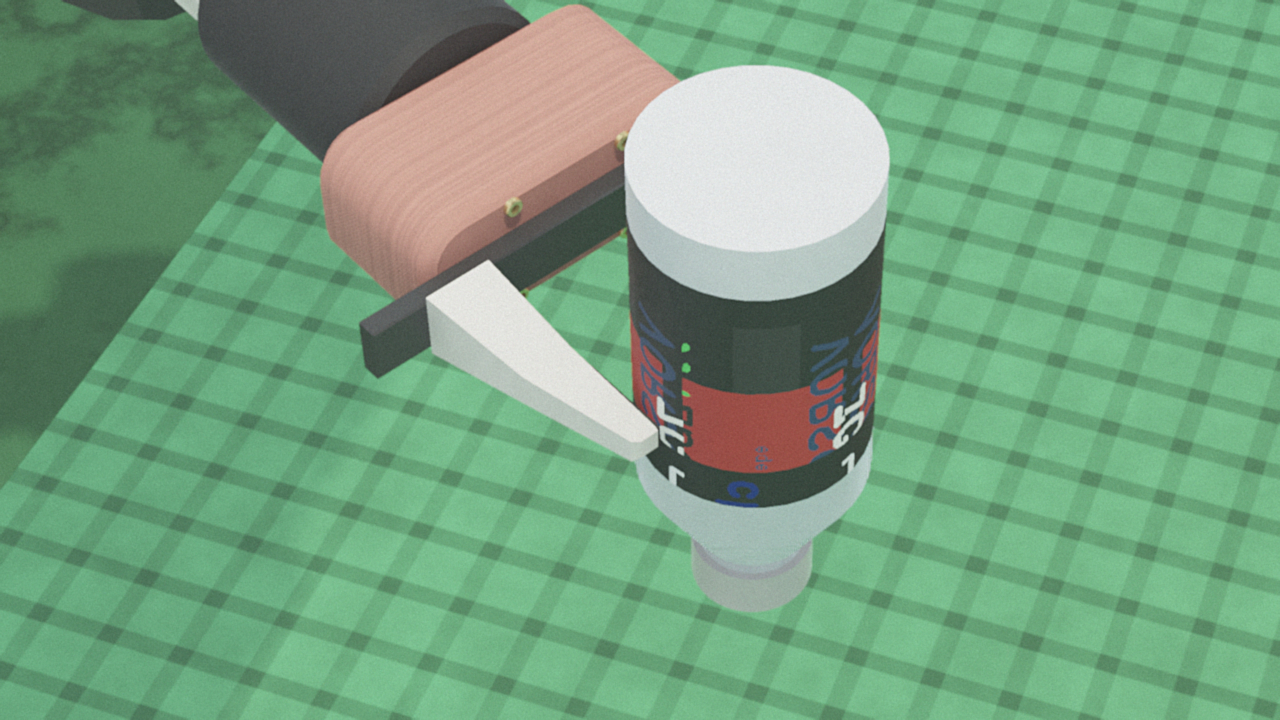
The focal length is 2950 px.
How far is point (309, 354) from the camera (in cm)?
231.1
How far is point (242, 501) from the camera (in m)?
2.202
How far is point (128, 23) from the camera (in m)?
1.267
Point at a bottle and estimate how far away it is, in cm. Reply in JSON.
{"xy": [755, 316], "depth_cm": 62.4}
